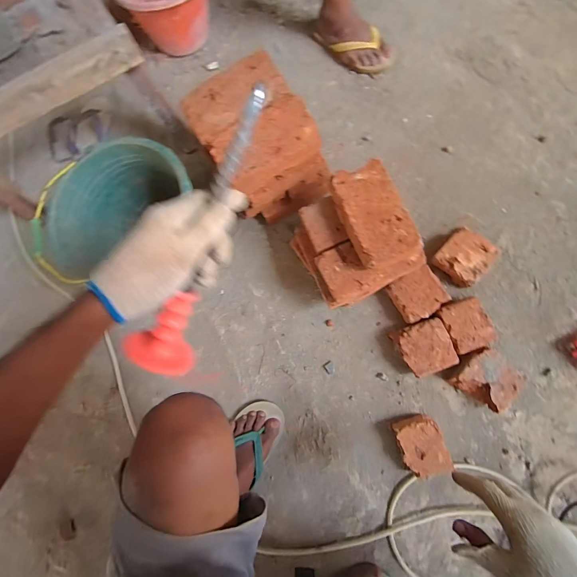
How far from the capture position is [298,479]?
0.66 m

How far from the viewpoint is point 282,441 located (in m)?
0.68

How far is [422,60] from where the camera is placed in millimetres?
784

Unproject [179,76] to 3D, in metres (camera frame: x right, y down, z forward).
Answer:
(-0.309, -0.602, 0.865)

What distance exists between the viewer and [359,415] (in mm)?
674

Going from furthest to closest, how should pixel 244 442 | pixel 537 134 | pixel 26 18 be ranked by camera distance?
pixel 26 18 → pixel 537 134 → pixel 244 442

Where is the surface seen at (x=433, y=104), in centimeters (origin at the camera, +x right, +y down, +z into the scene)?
(36.7, -46.6, 77.5)

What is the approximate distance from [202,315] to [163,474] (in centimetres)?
50.2

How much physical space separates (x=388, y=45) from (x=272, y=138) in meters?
0.52

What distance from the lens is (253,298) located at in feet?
2.49

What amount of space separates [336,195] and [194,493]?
0.50 meters

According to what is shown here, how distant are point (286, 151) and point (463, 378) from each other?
1.866ft

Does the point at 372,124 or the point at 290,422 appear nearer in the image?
the point at 290,422

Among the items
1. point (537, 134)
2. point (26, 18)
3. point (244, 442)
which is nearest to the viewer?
point (244, 442)

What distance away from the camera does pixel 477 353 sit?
62.4cm

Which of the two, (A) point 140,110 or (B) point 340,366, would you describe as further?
(A) point 140,110

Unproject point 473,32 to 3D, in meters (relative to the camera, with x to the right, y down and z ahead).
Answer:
(0.474, -0.654, 0.781)

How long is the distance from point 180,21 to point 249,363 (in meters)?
0.88

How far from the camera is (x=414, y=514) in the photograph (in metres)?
0.61

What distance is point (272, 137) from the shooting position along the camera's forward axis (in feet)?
1.81

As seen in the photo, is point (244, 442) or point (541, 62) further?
point (541, 62)

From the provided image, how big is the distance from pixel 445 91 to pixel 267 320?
0.73 m

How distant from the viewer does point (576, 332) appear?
24.95 inches
